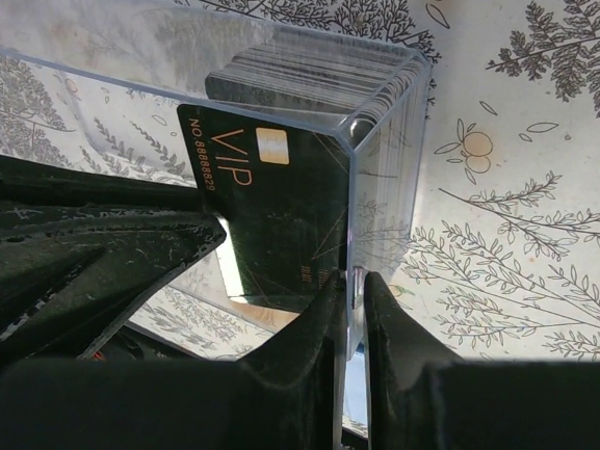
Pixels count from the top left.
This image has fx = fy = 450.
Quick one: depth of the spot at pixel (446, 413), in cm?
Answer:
Around 3.4 cm.
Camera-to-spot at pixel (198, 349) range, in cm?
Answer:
Around 39.7 cm.
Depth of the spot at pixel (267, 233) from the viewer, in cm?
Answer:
Around 15.0 cm.
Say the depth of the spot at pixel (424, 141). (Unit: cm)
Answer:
Around 16.0 cm.
